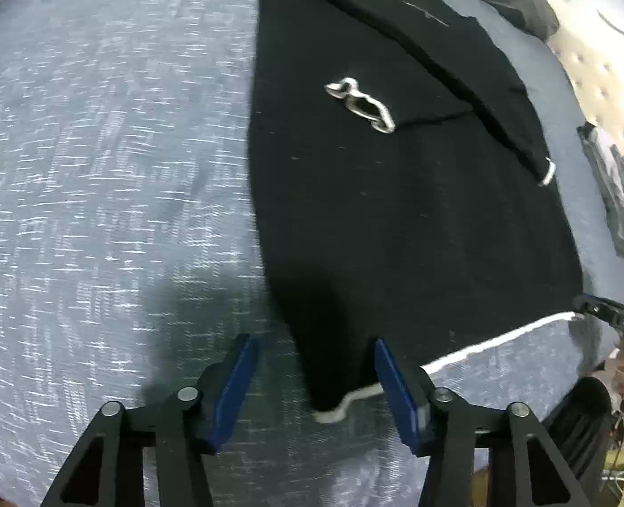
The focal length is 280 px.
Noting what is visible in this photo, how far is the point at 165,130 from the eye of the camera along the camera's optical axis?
0.128m

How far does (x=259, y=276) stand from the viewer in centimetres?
13.0

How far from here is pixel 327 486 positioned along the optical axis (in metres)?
0.113

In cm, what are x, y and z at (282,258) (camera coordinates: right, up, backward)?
(-1.4, -0.2, -13.4)

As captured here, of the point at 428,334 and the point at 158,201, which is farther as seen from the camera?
the point at 428,334

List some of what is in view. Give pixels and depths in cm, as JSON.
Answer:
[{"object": "blue-grey patterned bedcover", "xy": [88, 163], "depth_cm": 10.8}, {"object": "black sweater", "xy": [402, 212], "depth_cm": 16.1}]

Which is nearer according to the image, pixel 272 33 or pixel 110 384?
pixel 110 384

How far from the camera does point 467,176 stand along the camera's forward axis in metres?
0.198

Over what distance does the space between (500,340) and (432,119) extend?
186 millimetres

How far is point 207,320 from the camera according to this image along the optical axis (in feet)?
0.383

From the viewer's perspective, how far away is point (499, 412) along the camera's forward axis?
63 millimetres

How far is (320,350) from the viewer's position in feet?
0.421

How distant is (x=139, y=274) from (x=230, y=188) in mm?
63

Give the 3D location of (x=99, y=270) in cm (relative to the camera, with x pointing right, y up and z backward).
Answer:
(-10.0, -0.7, -10.2)

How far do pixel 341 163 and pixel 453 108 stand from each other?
15.6 cm

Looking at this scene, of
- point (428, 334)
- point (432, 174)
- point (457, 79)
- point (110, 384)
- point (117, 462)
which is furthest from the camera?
point (457, 79)

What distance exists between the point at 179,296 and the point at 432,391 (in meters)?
0.110

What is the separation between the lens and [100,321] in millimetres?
97
